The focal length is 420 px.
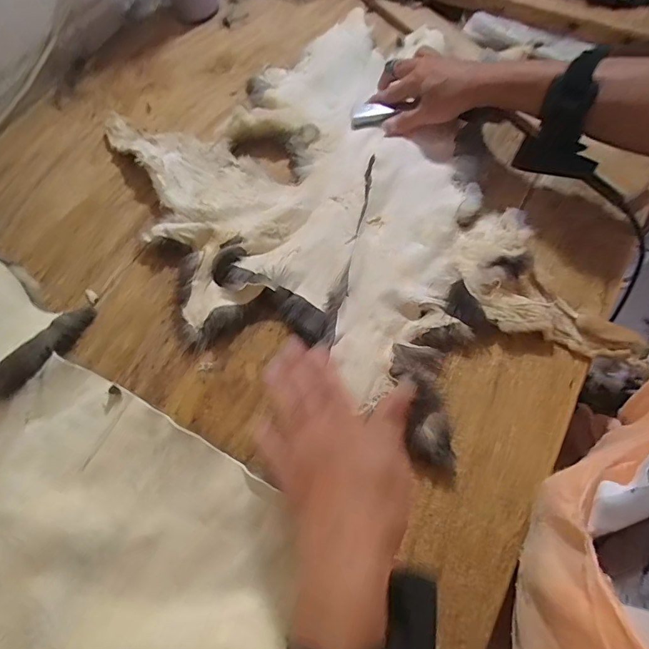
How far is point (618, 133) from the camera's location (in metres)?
0.358

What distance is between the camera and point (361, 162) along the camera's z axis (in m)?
0.458

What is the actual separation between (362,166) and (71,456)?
389 mm

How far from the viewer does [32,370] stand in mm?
361

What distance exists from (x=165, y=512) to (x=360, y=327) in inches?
8.60

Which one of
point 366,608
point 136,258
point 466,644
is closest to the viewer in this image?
point 366,608

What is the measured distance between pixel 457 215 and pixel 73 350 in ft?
1.277

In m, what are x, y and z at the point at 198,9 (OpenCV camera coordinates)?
(-0.170, -0.426, 0.580)

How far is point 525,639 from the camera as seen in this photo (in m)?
0.260

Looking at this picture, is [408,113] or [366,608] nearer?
[366,608]

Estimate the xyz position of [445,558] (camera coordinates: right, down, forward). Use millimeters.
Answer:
(89, 174, 312)

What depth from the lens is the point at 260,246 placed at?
0.419 m

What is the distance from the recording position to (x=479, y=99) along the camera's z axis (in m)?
0.412

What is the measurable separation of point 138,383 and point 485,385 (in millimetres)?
306

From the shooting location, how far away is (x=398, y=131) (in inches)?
18.69

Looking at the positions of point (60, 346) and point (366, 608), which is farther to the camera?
point (60, 346)

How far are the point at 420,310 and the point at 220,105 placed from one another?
1.202 feet

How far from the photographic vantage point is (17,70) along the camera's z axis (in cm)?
49.4

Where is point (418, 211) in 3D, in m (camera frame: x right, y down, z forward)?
(0.093, -0.112, 0.426)

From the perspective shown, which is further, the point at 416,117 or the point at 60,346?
the point at 416,117

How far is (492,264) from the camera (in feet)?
1.246

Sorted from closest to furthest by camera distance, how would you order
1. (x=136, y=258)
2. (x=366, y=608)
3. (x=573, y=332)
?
(x=366, y=608), (x=573, y=332), (x=136, y=258)

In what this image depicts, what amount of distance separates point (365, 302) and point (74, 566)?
310mm
